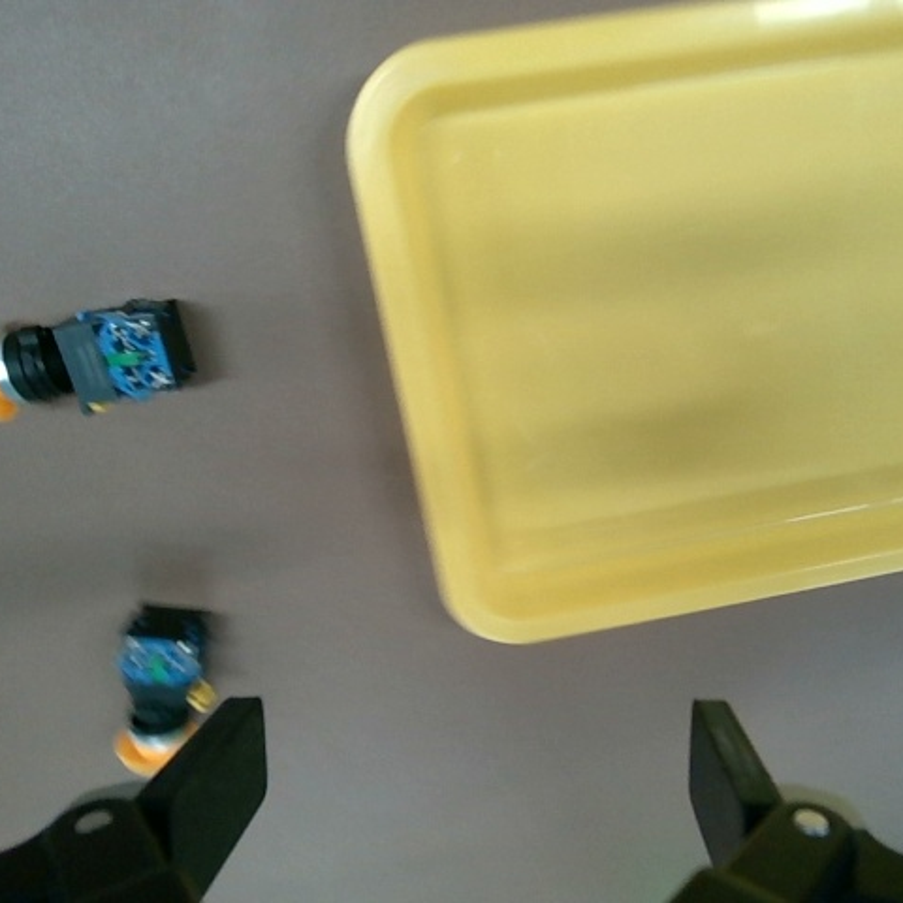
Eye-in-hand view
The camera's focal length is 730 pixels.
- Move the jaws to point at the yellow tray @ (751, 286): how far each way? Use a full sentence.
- Lining the jaws up with the yellow tray requires a translation of 111 mm to the right and 116 mm up.
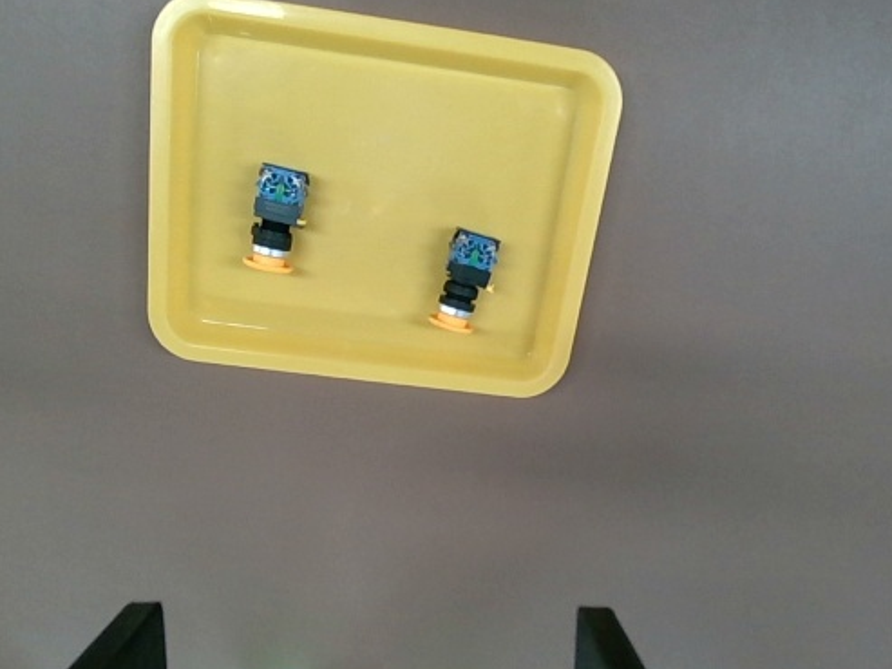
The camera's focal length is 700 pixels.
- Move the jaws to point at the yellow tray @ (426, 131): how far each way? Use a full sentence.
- Lining the jaws up with the yellow tray requires a translation of 16 mm to the right and 196 mm up.
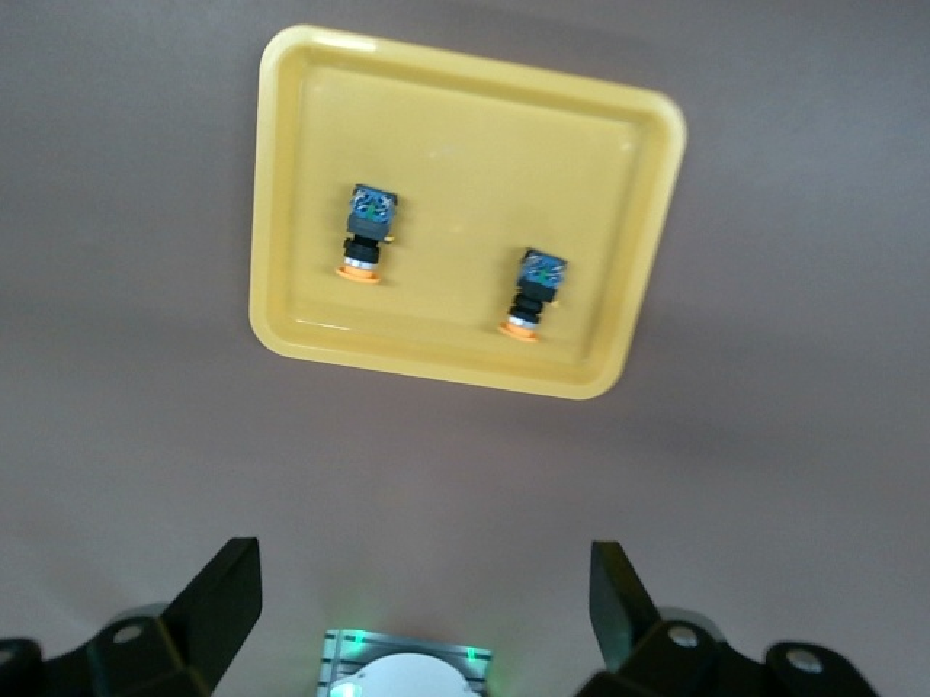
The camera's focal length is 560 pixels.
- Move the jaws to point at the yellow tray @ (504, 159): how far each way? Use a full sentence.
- Lining the jaws up with the yellow tray requires a translation of 44 mm to the right and 183 mm up.
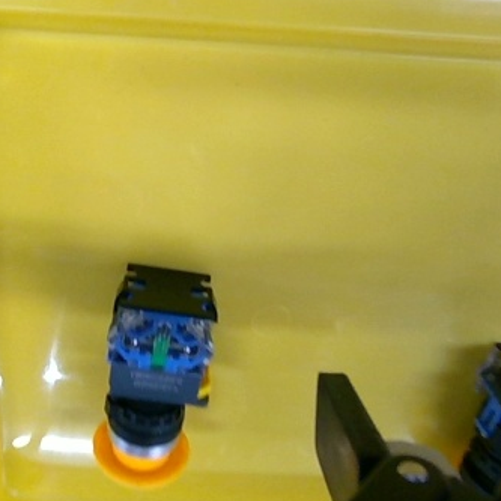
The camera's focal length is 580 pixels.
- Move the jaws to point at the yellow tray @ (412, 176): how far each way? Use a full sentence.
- Lining the jaws up with the yellow tray requires a translation of 90 mm to the right and 54 mm up.
